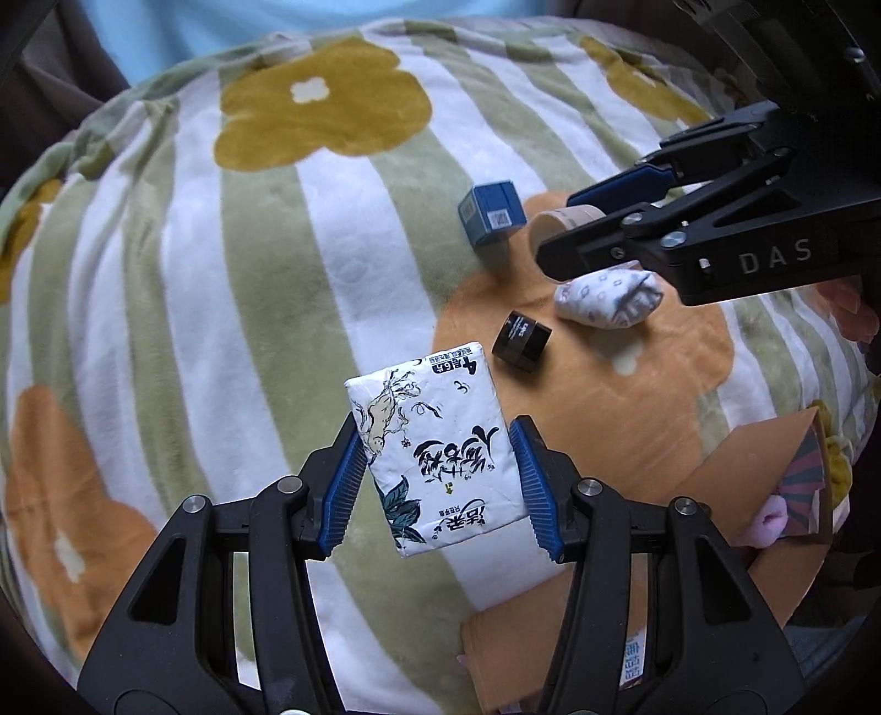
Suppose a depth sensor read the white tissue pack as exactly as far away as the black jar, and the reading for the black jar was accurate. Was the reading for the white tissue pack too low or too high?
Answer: Too high
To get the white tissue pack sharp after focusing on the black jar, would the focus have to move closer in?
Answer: Yes
